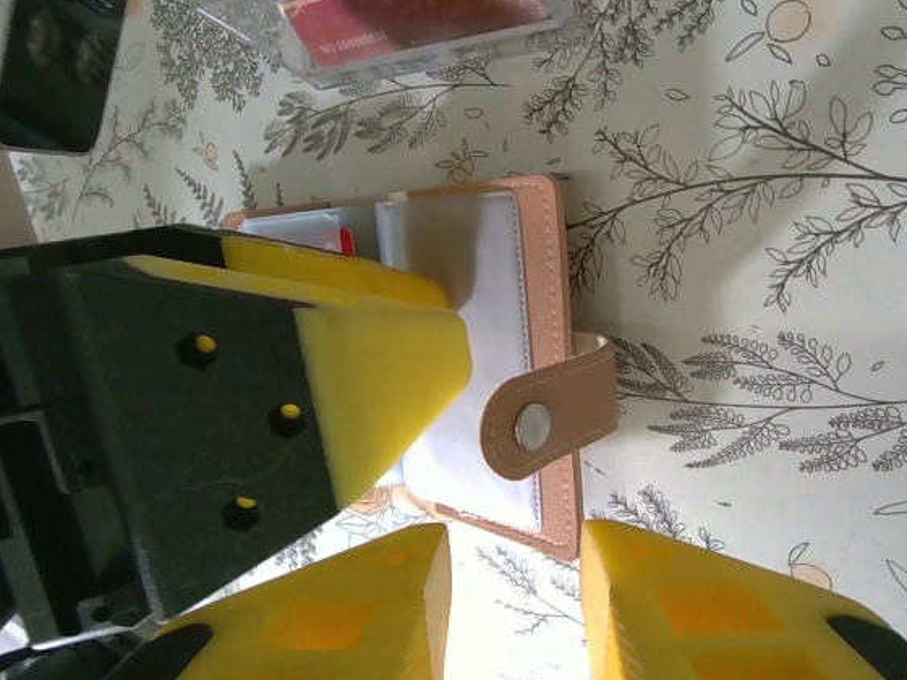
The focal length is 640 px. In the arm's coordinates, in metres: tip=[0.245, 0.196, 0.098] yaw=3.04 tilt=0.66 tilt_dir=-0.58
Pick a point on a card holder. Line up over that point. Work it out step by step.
Card holder: at (494, 465)
Where the gripper would land: (702, 403)
Gap right in the picture ~ -0.021 m
Gap up in the picture ~ 0.001 m
Picture right, in the arm's axes = (cos(yaw), sin(yaw)) = (cos(3.04), sin(3.04)) = (-0.995, 0.101)
Picture up, in the arm's axes = (-sin(yaw), cos(yaw)) = (-0.101, -0.995)
Move = gap right * picture right + gap up * picture up = -0.021 * (-0.995, 0.101) + 0.001 * (-0.101, -0.995) = (0.021, -0.003) m
Goal = tip + move = (0.245, 0.196) + (0.021, -0.003) = (0.266, 0.193) m
Length of the move = sqrt(0.021**2 + (-0.003)**2) = 0.021 m
Lined up before moving (within 0.02 m)? 0.021 >= 0.02, so no
